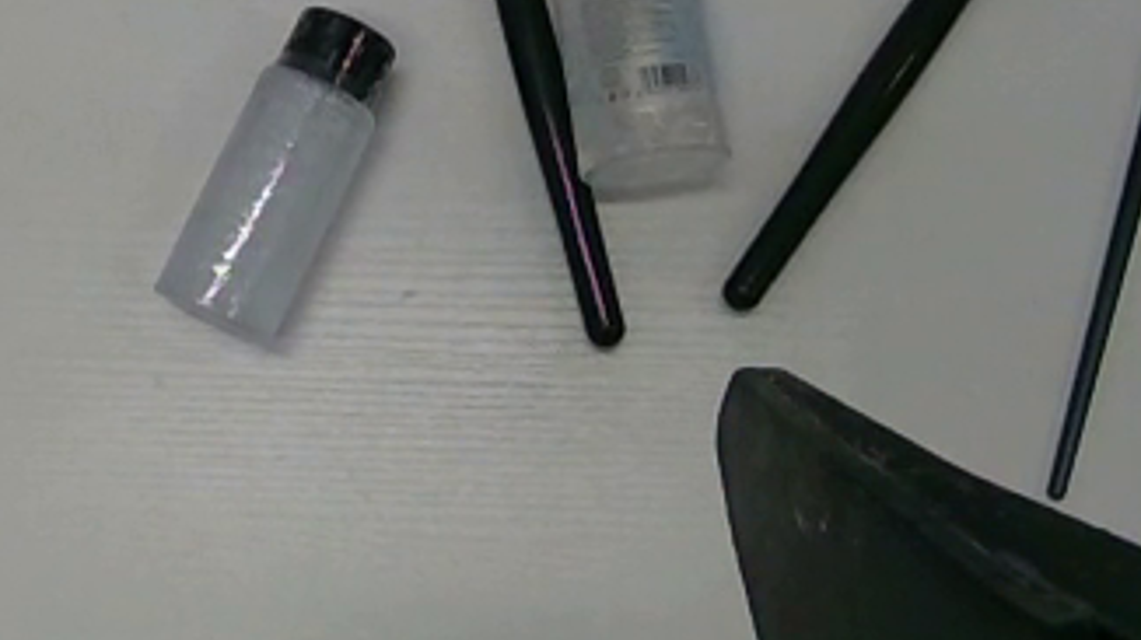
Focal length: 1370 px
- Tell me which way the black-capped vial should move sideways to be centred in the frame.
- right
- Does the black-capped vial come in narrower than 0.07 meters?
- yes
